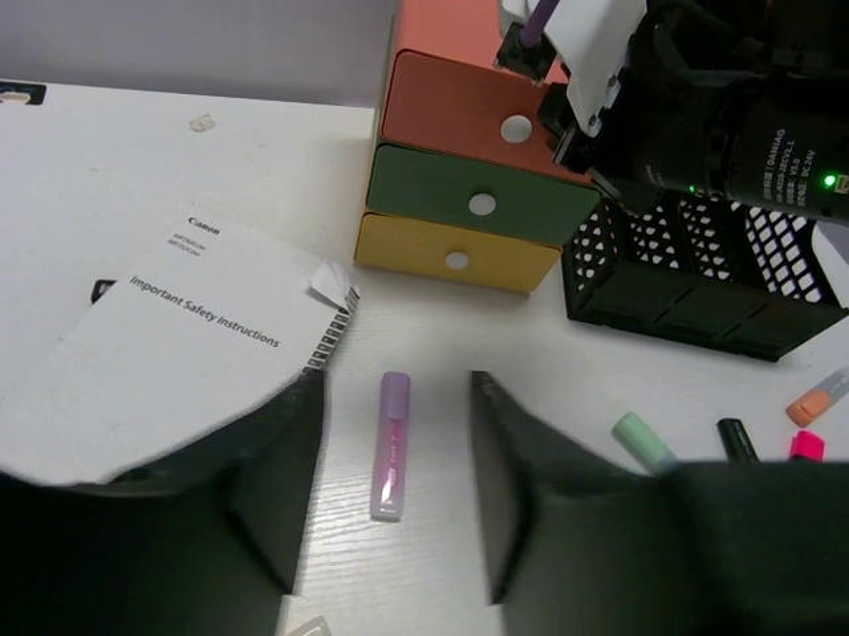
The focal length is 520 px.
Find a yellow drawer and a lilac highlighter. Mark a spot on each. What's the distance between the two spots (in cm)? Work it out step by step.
Yellow drawer: at (411, 245), depth: about 47.6 cm
Lilac highlighter: at (390, 457), depth: about 39.6 cm
Difference in the image plane: about 17.4 cm
Depth difference = 47.6 - 39.6 = 8.0 cm
Total distance = sqrt(difference in the image plane^2 + depth difference^2) = sqrt(17.4^2 + 8.0^2) = 19.2 cm
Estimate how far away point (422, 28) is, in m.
0.347
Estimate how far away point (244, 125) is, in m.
0.580
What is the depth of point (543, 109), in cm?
26.9
